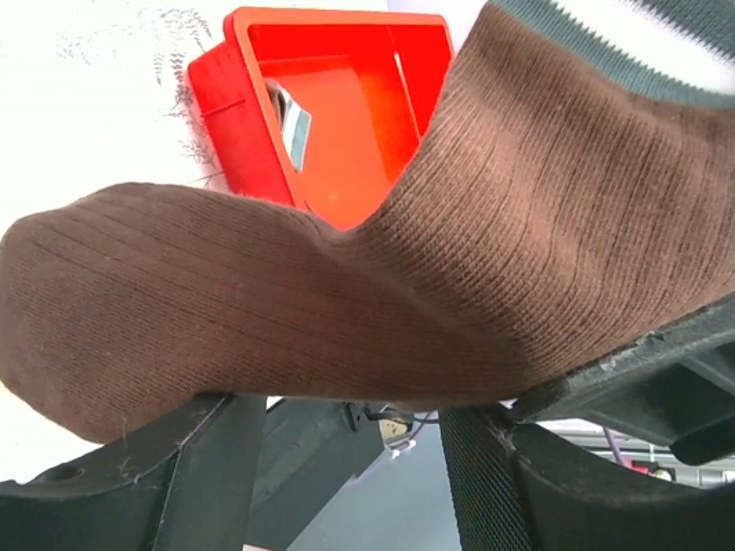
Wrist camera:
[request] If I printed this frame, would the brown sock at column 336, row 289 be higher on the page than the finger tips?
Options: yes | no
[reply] yes
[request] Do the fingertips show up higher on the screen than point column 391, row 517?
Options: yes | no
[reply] yes
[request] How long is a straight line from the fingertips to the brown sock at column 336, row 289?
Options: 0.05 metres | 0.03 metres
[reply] 0.05 metres
